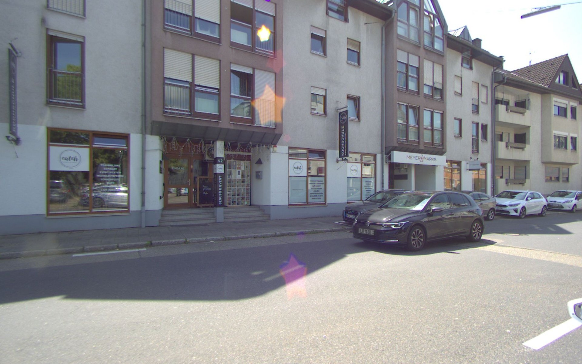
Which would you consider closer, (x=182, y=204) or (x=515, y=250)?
(x=515, y=250)

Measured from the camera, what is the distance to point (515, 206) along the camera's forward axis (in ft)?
52.9

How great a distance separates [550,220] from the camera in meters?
13.3

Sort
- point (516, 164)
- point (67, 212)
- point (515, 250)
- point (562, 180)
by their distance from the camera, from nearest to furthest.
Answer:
point (515, 250) → point (67, 212) → point (516, 164) → point (562, 180)

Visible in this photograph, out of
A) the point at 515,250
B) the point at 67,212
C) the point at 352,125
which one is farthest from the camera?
the point at 352,125

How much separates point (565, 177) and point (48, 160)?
38.9 metres

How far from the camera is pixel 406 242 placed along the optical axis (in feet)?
25.8

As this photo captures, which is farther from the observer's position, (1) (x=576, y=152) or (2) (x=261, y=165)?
(1) (x=576, y=152)

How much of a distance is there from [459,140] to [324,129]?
12046 mm

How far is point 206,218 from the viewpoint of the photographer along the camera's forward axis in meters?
11.6

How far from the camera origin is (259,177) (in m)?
13.4

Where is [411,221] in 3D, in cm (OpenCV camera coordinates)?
(287, 87, 724)

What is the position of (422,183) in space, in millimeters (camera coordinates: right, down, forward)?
(8557, -77, 19823)

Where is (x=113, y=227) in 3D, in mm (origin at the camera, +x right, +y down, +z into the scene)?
(-5777, 1319, 9589)

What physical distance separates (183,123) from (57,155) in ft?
12.6

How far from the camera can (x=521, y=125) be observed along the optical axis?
84.8 ft

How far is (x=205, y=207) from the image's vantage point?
12.1m

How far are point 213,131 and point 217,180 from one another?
184cm

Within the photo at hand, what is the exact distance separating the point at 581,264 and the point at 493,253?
142 centimetres

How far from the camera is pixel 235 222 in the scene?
36.1 feet

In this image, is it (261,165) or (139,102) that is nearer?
(139,102)

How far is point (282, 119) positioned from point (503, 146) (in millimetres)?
19827

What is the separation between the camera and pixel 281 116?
1331 centimetres
